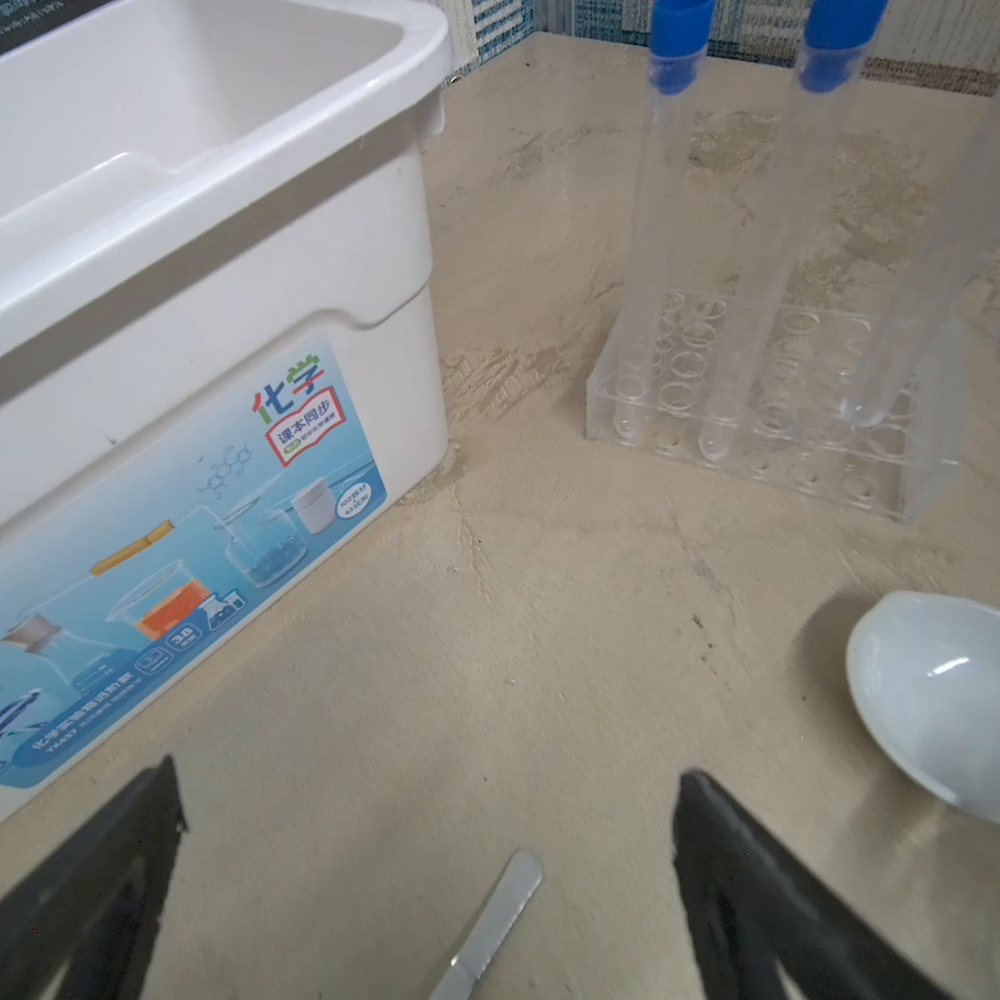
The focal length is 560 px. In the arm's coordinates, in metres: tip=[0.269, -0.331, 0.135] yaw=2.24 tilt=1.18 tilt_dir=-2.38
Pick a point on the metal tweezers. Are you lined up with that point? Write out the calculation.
Metal tweezers: pixel (492, 926)
Where the gripper would land, going straight down: (498, 895)
Gap right in the picture ≈ -0.003 m
Gap up in the picture ≈ -0.008 m
Picture right, in the arm's axes = (cos(yaw), sin(yaw)) = (cos(2.24), sin(2.24)) = (-0.620, 0.784)
Picture up, in the arm's axes = (-sin(yaw), cos(yaw)) = (-0.784, -0.620)
Move = gap right * picture right + gap up * picture up = -0.003 * (-0.620, 0.784) + (-0.008) * (-0.784, -0.620) = (0.008, 0.003) m
Target = tip + move = (0.269, -0.331) + (0.008, 0.003) = (0.277, -0.328) m
Distance to move = sqrt(0.008^2 + 0.003^2) = 0.009 m
Lined up (within 0.02 m)? 0.009 < 0.02, so yes
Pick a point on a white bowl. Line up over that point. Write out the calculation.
White bowl: pixel (982, 701)
Where the gripper would land, going straight down: (498, 895)
Gap right in the picture ≈ 0.158 m
Gap up in the picture ≈ 0.041 m
Picture right, in the arm's axes = (cos(yaw), sin(yaw)) = (cos(2.24), sin(2.24)) = (-0.620, 0.784)
Picture up, in the arm's axes = (-sin(yaw), cos(yaw)) = (-0.784, -0.620)
Move = gap right * picture right + gap up * picture up = 0.158 * (-0.620, 0.784) + 0.041 * (-0.784, -0.620) = (-0.130, 0.098) m
Target = tip + move = (0.269, -0.331) + (-0.130, 0.098) = (0.139, -0.233) m
Distance to move = sqrt((-0.130)^2 + 0.098^2) = 0.163 m
Already lined up (within 0.02 m)? 0.163 >= 0.02, so no
